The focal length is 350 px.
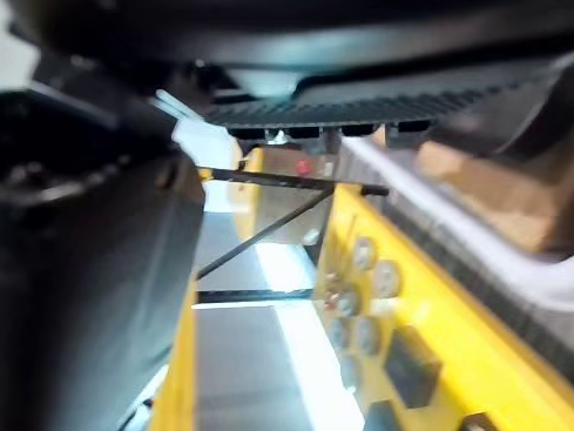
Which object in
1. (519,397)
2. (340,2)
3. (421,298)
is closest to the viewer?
(340,2)

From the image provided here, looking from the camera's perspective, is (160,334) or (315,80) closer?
(315,80)

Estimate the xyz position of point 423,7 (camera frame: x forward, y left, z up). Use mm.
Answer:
(45, -18, 27)

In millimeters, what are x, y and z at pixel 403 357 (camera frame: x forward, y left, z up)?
(763, -248, -303)

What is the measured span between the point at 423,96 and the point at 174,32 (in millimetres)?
42

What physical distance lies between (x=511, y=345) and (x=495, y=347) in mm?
23

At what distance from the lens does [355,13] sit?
0.046 metres

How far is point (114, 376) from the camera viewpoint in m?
0.075

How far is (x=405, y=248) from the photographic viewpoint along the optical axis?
2.625ft

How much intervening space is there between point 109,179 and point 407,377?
0.812m

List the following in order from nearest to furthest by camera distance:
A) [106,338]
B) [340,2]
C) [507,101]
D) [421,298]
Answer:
[340,2], [106,338], [507,101], [421,298]

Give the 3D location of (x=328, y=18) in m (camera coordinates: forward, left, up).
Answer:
(0.047, -0.006, 0.026)

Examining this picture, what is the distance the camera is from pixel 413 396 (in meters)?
0.723

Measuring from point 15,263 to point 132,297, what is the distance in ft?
0.082

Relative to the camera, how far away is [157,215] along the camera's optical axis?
0.066 metres

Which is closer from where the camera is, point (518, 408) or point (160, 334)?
point (160, 334)

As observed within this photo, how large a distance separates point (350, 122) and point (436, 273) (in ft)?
2.375

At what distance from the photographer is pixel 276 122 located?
0.246ft

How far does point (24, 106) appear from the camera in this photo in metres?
0.056

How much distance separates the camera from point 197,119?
2.75 inches

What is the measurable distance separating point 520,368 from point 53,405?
2.085 ft

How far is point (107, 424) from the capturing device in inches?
3.23
